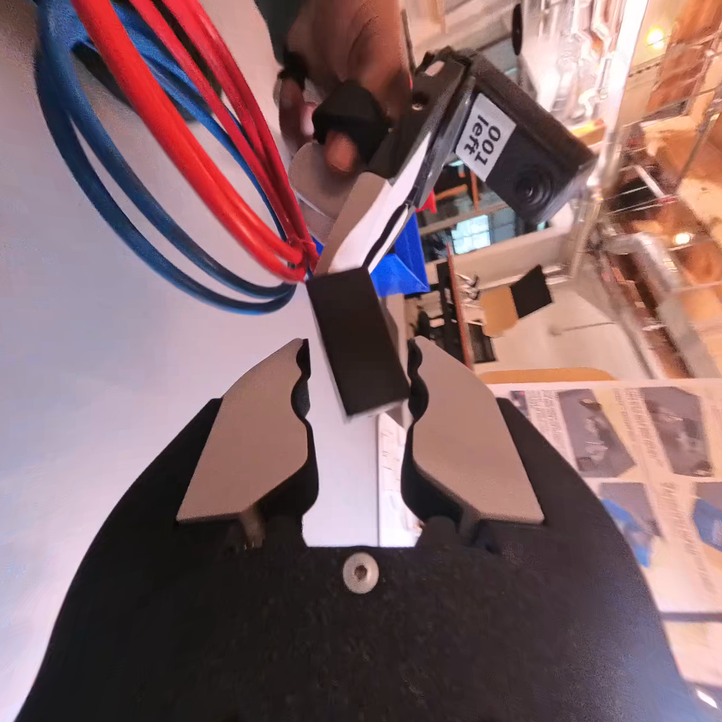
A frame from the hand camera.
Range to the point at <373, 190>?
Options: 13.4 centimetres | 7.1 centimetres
13.4 centimetres
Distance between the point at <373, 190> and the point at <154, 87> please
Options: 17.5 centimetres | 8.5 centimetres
8.5 centimetres
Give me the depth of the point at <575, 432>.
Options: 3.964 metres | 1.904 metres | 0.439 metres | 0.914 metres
0.439 metres
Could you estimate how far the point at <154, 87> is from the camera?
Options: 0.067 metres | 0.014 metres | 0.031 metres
0.067 metres
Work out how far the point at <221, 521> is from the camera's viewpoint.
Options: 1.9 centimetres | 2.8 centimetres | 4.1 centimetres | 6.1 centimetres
6.1 centimetres
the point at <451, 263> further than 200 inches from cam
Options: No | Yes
No
